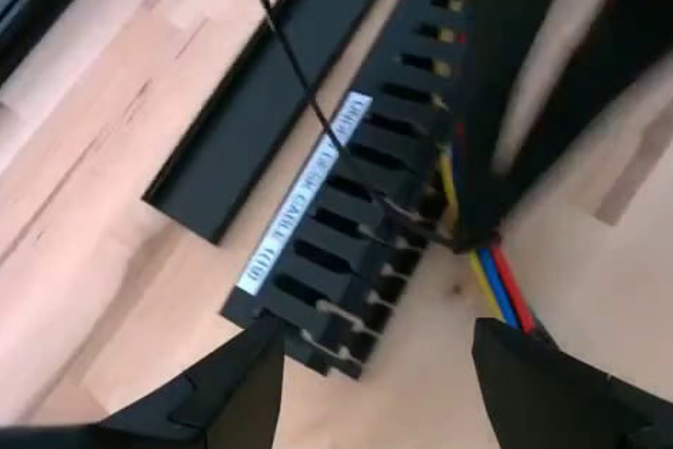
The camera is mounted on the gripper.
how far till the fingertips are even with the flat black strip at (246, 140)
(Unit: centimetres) Approx. 16.4 centimetres.
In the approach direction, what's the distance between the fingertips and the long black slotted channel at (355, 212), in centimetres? 7.9 centimetres along the approach axis.
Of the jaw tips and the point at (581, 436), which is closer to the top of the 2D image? The jaw tips are closer to the top edge than the point at (581, 436).
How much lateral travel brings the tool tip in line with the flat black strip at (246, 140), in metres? Estimate: 0.063 metres to the left.
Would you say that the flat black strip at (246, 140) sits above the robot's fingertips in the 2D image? Yes.
